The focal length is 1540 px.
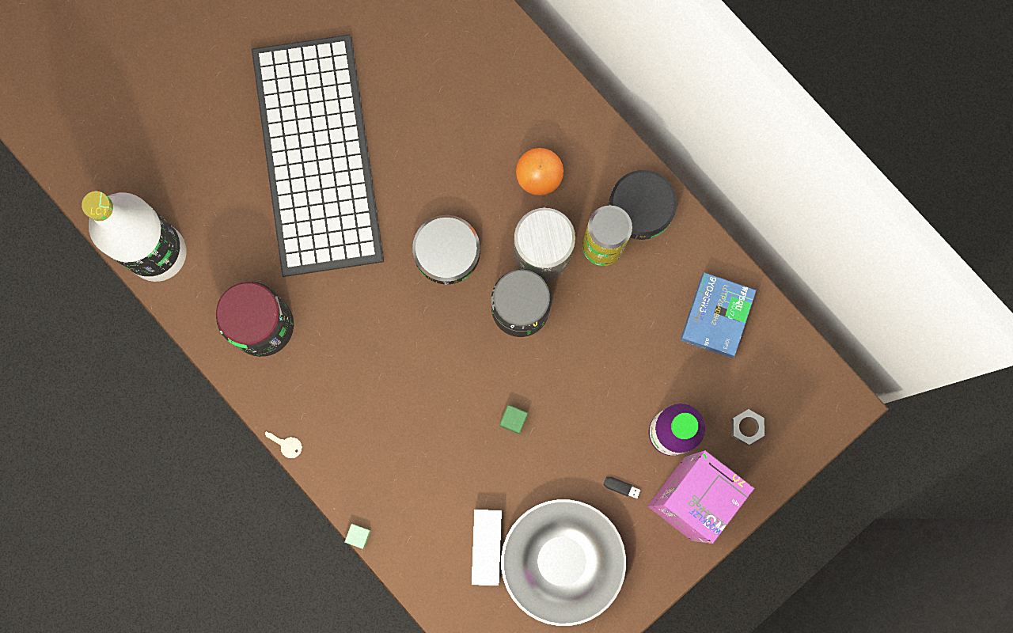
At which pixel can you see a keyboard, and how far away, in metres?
(316,156), 1.971 metres

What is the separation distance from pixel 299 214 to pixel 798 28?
111.7 cm

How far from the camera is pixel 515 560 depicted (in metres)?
1.901

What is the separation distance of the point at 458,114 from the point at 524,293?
0.932 ft

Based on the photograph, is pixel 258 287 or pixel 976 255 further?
pixel 976 255

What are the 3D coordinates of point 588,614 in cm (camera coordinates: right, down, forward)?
(10.0, 36.3, 187.4)

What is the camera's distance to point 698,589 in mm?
2550

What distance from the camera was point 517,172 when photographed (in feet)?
6.390

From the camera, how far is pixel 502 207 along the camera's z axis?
197.7 cm

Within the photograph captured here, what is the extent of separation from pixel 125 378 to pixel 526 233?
1.008 meters

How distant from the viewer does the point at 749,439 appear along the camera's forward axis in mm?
1920

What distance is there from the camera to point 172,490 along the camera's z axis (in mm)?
2566

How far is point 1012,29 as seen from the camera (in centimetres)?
267.8

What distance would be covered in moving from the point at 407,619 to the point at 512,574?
0.697 m

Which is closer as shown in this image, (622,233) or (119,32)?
(622,233)

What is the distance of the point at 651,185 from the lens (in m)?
1.947

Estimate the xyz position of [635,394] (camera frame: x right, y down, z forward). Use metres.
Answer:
(0.164, 0.099, 1.947)

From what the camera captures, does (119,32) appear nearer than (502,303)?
No
